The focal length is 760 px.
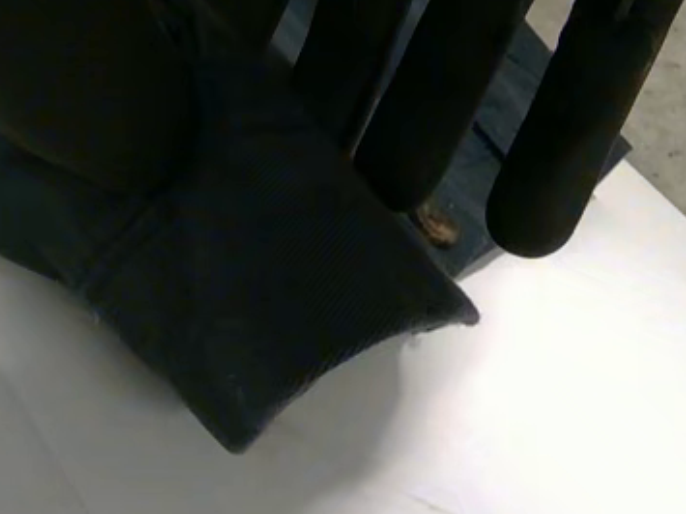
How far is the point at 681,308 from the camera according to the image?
371 mm

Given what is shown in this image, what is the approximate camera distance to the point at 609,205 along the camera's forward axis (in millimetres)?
439

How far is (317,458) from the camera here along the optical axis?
0.158 metres

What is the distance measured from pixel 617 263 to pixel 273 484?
25.7 centimetres

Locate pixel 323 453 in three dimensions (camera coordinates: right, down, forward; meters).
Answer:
(-0.004, 0.041, 0.161)

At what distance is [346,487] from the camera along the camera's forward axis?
157 millimetres

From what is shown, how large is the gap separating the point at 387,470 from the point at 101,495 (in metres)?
0.064

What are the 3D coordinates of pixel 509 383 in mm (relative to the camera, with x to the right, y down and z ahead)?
(46, 35, 219)

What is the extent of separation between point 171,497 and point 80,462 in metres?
0.017

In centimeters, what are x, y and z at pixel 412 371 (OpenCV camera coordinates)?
(1.7, 2.9, 19.6)

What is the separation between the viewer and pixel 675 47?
1.837ft

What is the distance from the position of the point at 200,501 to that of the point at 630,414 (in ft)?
0.540

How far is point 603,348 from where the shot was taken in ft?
0.900

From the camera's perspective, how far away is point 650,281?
0.372 meters

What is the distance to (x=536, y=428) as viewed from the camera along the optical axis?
211 millimetres

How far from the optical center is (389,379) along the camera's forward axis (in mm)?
189

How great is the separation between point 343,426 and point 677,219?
44.0cm
